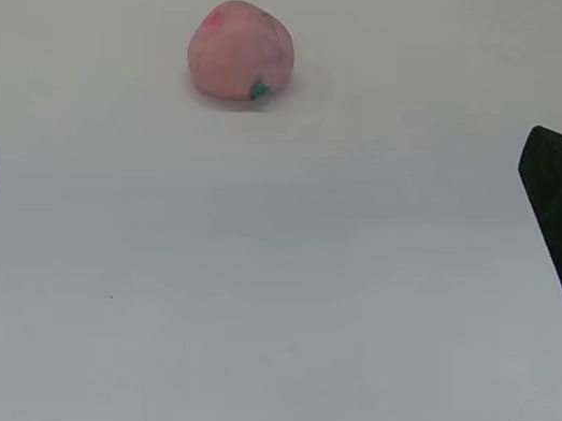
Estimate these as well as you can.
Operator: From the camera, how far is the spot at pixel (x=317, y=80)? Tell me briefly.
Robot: The spot at pixel (x=317, y=80) sits about 16.8 inches away.
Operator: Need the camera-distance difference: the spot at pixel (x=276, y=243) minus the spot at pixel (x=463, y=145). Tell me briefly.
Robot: Close to -2.5 inches.
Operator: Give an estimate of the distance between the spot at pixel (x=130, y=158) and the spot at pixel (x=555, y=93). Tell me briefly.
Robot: Estimated: 10.1 inches.
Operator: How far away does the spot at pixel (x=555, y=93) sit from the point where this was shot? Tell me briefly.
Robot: It's about 17.1 inches away.
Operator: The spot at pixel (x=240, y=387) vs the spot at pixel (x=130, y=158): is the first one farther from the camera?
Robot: No
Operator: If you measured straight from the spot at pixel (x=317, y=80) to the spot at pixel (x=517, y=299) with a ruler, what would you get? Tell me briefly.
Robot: Roughly 7.1 inches in a straight line.
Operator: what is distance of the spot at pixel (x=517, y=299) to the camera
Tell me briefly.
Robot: It's roughly 12.5 inches from the lens.
